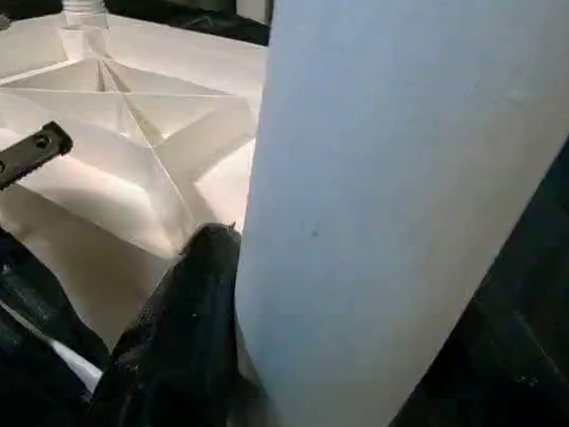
- Euclidean pixel [503, 322]–the leg @ [403, 170]: 1.4 inches
- shallower of the leg @ [403, 170] and pixel [35, 124]: the leg @ [403, 170]
- far object pixel [503, 322] vs pixel [153, 169]: pixel [153, 169]
- camera-nearest of pixel [489, 44] and pixel [83, 131]: pixel [489, 44]
